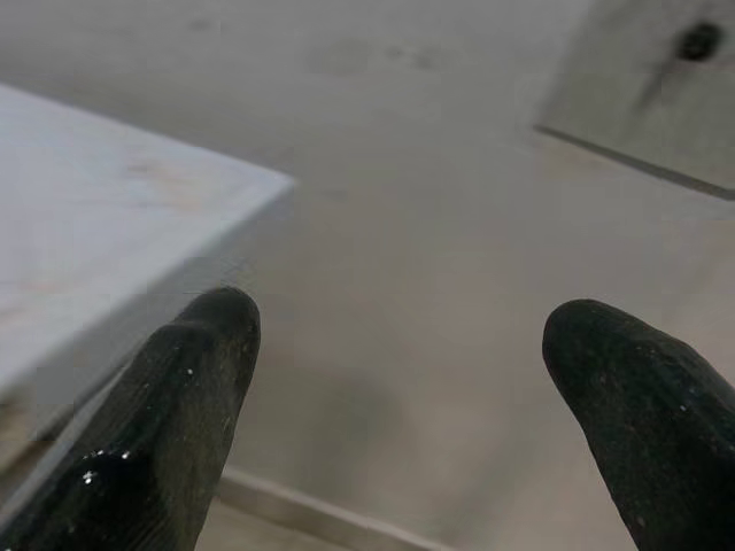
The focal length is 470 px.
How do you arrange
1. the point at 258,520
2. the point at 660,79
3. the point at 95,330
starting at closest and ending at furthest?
1. the point at 95,330
2. the point at 660,79
3. the point at 258,520

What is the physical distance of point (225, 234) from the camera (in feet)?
1.23

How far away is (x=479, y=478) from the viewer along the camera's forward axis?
0.79 meters

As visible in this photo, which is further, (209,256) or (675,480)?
(209,256)

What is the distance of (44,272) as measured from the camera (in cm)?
28.1

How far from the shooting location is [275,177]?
50.8 centimetres

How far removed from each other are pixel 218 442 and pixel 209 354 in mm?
18

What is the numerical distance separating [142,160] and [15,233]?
0.18m

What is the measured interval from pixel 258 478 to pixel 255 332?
0.87 meters

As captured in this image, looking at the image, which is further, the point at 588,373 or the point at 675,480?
the point at 588,373

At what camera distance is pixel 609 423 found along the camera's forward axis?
0.259ft

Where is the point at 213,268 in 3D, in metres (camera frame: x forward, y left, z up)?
(0.356, 0.123, 0.007)

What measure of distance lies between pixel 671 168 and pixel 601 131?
9.0 cm

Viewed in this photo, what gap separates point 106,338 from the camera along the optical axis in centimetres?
26.0

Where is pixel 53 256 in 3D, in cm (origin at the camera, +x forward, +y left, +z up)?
(29.7, 20.5, 1.4)

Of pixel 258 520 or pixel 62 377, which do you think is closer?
pixel 62 377

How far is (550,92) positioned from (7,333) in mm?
519

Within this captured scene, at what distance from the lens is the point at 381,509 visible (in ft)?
2.80

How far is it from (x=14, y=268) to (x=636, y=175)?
584 millimetres

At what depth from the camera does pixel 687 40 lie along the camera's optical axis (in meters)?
0.46

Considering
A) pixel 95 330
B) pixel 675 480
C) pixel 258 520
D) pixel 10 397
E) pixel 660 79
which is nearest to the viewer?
pixel 675 480

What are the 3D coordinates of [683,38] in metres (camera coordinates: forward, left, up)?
(0.462, -0.309, 0.239)

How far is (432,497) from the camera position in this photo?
827 mm
